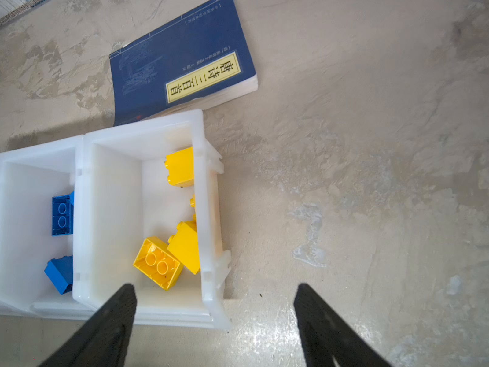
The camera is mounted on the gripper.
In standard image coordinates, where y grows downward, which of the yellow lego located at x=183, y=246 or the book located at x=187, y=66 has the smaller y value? The book.
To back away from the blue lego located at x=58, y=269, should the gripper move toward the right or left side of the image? Right.
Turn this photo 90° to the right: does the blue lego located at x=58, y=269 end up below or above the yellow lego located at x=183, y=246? Above.
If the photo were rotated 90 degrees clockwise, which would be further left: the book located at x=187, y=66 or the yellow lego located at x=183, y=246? The yellow lego.
